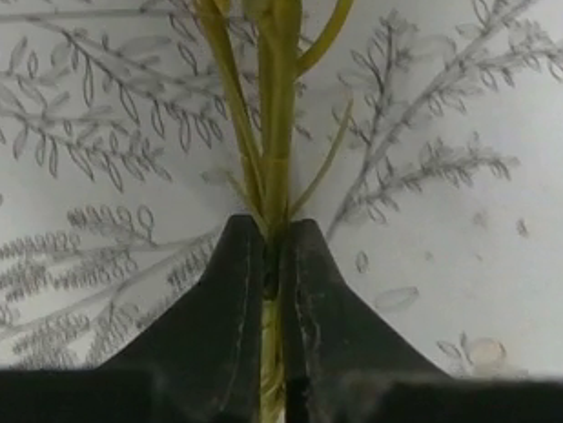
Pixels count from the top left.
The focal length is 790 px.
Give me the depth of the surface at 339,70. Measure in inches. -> About 5.5 in
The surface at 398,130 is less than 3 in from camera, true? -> No
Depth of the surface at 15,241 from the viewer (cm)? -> About 16.0 cm
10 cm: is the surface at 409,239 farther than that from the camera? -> Yes
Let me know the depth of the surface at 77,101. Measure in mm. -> About 146 mm
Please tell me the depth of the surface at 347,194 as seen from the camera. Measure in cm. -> About 15.3 cm
